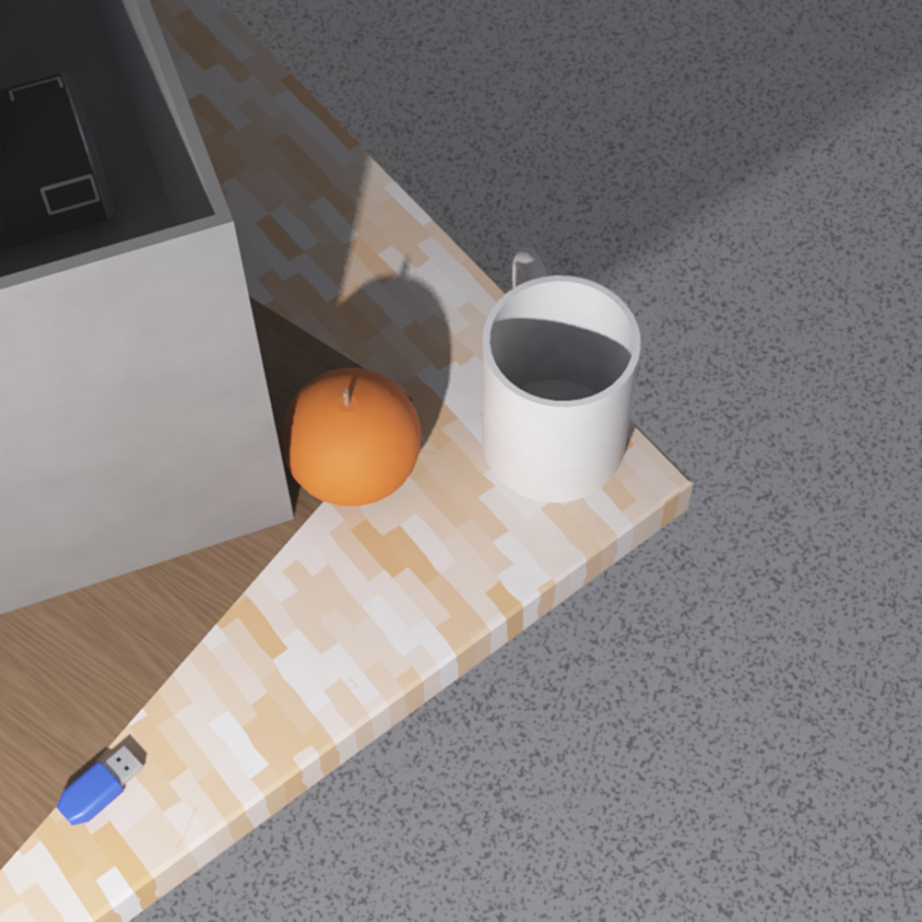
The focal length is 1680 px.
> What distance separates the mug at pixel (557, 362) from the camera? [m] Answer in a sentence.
It's roughly 0.789 m from the lens.
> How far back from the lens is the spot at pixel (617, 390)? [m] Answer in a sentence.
It's 0.705 m away.
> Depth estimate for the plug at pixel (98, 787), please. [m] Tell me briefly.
Close to 0.697 m.
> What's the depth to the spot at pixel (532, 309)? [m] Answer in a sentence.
The camera is 0.747 m from the spot at pixel (532, 309).
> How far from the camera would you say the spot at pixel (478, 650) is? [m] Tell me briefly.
0.751 m.
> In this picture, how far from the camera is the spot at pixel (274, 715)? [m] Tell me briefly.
Looks like 0.723 m.
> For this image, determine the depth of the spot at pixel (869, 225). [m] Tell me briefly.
Close to 1.940 m.
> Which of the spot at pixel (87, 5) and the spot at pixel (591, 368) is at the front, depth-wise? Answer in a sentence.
The spot at pixel (591, 368) is closest.
